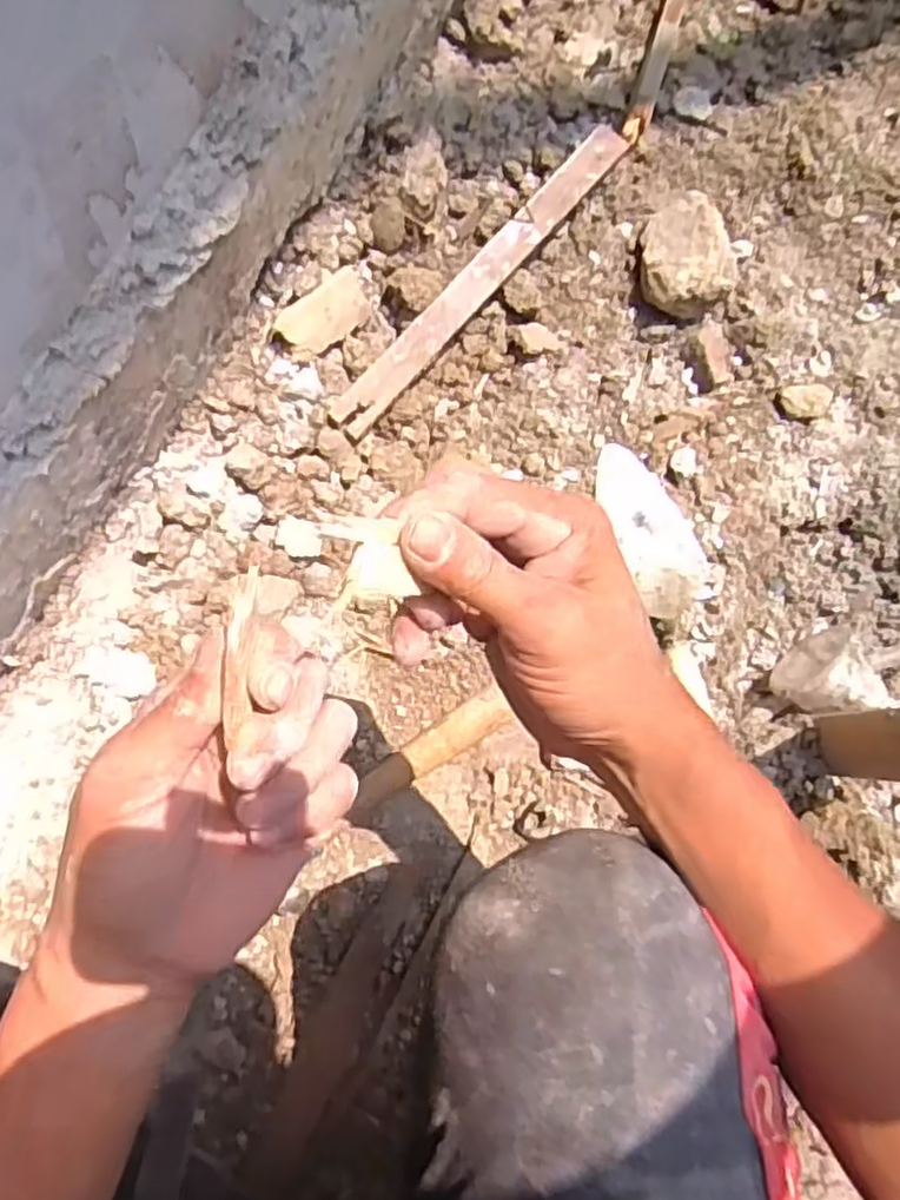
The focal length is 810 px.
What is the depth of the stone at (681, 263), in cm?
75.7
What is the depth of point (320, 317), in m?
0.663
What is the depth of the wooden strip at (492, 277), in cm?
70.2
